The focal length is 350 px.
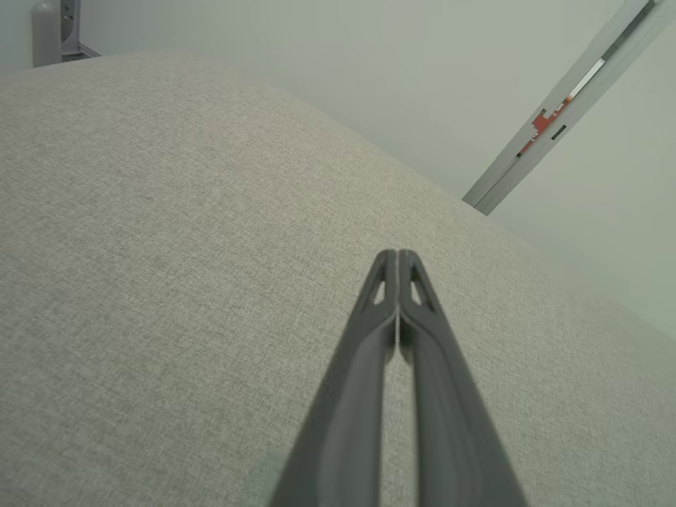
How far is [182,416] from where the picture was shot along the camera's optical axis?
171mm

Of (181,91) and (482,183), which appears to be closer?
(181,91)

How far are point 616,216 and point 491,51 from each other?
0.46 meters

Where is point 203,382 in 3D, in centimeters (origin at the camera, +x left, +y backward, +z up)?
(6.7, -18.3, -6.5)

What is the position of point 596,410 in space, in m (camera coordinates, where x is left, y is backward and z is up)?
(-0.227, -0.275, -0.140)

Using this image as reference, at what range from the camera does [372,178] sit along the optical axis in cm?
37.8

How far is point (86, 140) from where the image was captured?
25.5cm

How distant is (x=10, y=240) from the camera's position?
0.623ft

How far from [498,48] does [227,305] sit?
66.2 cm

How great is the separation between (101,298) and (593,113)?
0.79m

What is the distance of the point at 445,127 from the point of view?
698mm

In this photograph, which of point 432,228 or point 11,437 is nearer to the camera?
point 11,437

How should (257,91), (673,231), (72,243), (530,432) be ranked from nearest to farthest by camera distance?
(72,243) → (530,432) → (257,91) → (673,231)

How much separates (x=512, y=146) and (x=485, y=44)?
0.21 meters

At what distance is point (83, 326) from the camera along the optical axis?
179 mm

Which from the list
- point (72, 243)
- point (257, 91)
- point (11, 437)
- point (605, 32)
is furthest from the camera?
point (605, 32)

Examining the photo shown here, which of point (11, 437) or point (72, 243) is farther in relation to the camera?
point (72, 243)

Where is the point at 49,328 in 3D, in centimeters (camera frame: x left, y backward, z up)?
(13.3, -17.2, -3.5)

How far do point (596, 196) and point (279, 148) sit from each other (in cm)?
70.3

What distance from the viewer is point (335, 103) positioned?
2.445 ft

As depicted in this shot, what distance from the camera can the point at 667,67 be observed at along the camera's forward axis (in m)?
0.51

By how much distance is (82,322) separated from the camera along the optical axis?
0.18m

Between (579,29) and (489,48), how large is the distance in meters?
0.15
